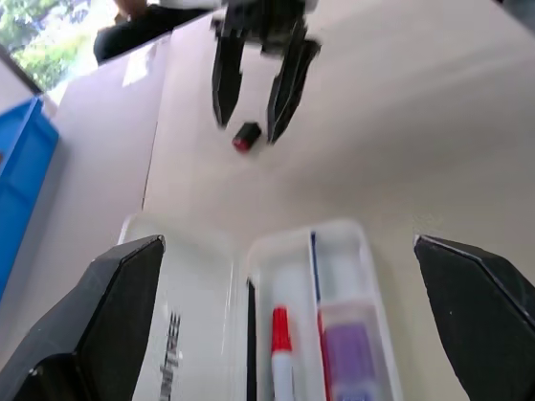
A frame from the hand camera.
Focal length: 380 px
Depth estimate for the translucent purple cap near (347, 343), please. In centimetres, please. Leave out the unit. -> 22
